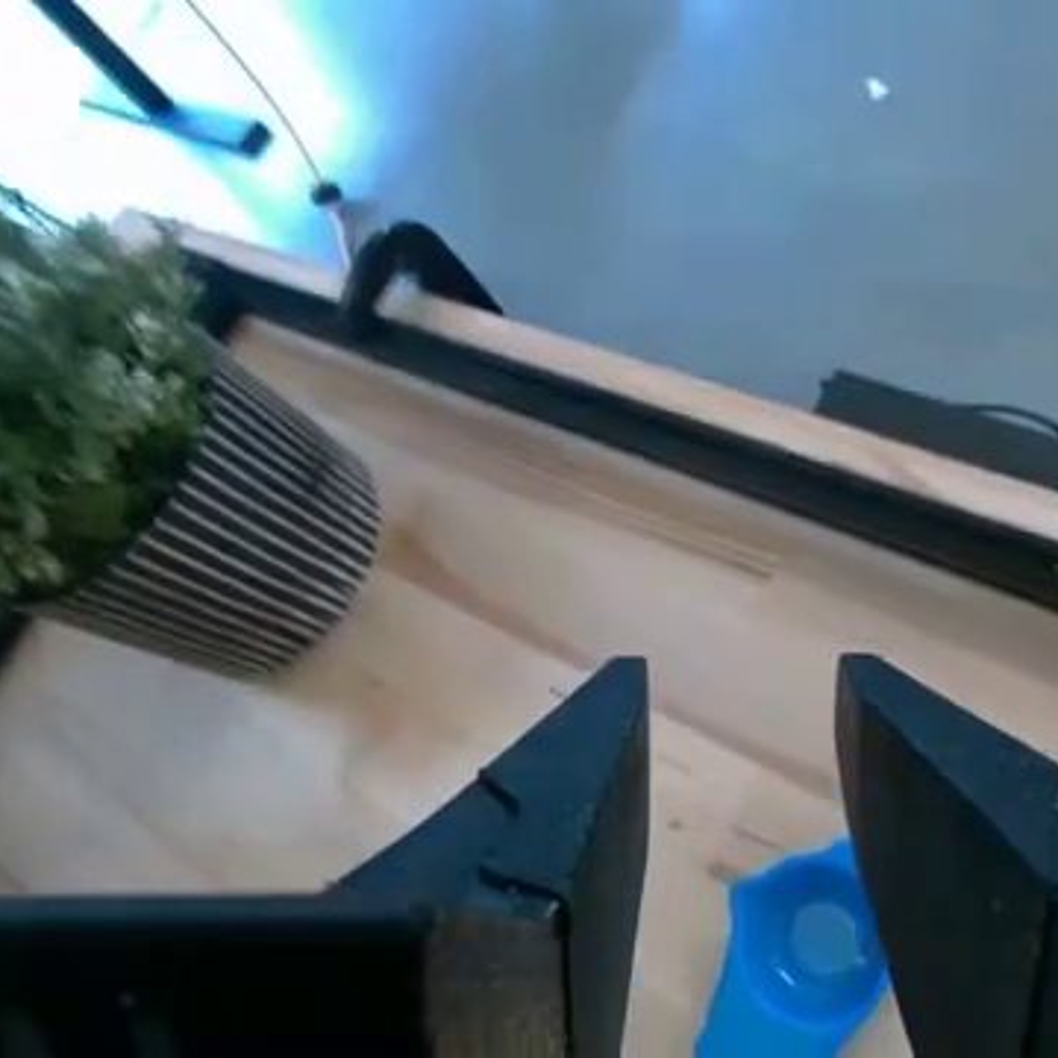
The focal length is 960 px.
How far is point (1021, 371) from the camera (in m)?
1.33
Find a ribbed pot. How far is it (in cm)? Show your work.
Pixel: (227, 589)
Edges: (158, 651), (321, 431)
Size in the image = √((321 - 158)² + (651 - 431)²) = 274 px
Physical size ≈ 11.7 cm
Distance = focal length · physical size / size in the image = 960 · 11.7 / 274 = 41.0 cm
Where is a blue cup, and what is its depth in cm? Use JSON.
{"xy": [803, 983], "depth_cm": 30.9}
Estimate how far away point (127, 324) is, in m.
0.32
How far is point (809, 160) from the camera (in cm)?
161.3
